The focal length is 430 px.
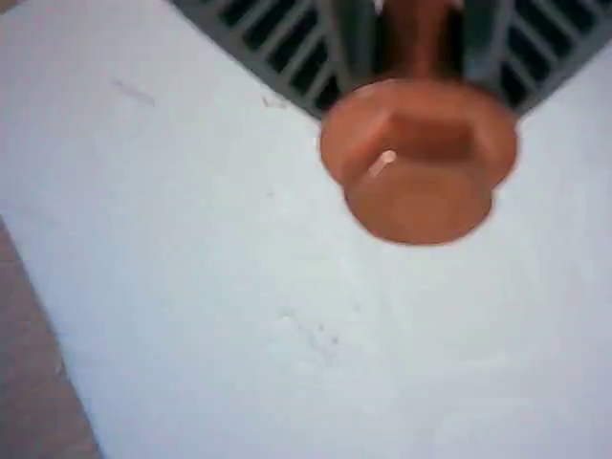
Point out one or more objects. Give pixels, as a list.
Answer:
- copper bolt (417,158)

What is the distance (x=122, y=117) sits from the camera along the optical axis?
0.286 metres

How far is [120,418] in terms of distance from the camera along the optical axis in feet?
0.883

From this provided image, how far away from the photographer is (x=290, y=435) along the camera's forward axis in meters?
0.301

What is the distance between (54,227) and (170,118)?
10.1 centimetres

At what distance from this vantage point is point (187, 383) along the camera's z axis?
0.929 ft

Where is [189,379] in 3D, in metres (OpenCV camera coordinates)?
(-0.069, 0.101, 0.284)

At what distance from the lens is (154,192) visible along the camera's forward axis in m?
0.287

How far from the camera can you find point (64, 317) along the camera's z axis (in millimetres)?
267

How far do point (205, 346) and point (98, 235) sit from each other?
99mm

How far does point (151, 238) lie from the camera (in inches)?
11.19

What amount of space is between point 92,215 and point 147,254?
4.1 cm

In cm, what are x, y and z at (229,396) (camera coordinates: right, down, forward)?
(-4.4, 11.5, 29.1)

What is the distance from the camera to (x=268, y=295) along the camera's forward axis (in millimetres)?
305

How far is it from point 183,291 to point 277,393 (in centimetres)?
9.6
